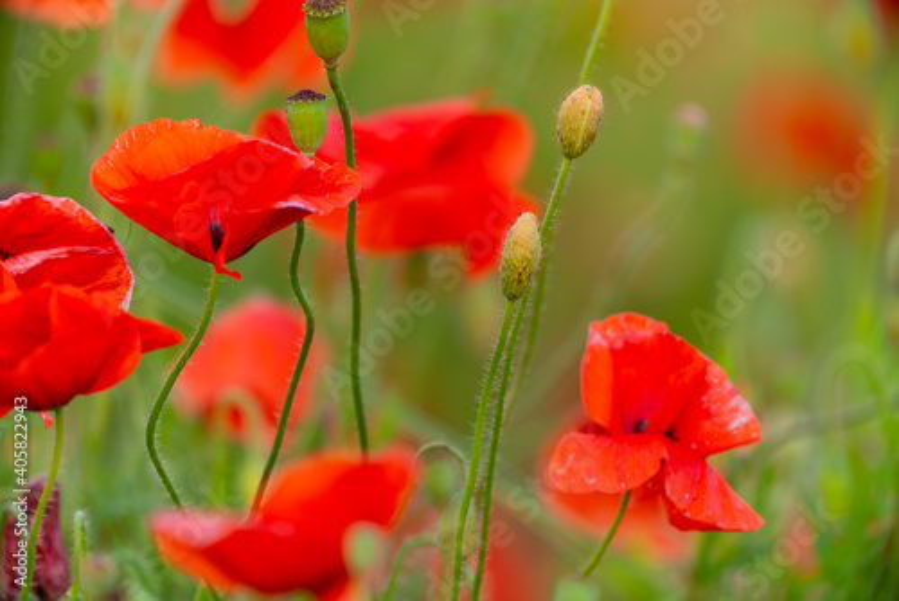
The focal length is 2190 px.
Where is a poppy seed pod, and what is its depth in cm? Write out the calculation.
Location: (520, 256)
Endpoints: (511, 299), (529, 213)
Size in the image = √((529 − 511)² + (299 − 213)²) = 88 px
True size ≈ 1.7 cm
Distance = focal length × true size ÷ size in the image = 2190 × 1.7 ÷ 88 = 42.3 cm
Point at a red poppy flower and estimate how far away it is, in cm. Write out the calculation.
Location: (430, 175)
Endpoints: (254, 128), (534, 204)
Size in the image = √((534 − 254)² + (204 − 128)²) = 290 px
True size ≈ 8.0 cm
Distance = focal length × true size ÷ size in the image = 2190 × 8.0 ÷ 290 = 60.4 cm
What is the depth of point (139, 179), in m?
0.432
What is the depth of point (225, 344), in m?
0.646
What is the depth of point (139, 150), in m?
0.432
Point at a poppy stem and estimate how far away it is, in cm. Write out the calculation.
Location: (351, 252)
Endpoints: (337, 69), (365, 454)
Size in the image = √((365 − 337)² + (454 − 69)²) = 386 px
True size ≈ 7.8 cm
Distance = focal length × true size ÷ size in the image = 2190 × 7.8 ÷ 386 = 44.3 cm
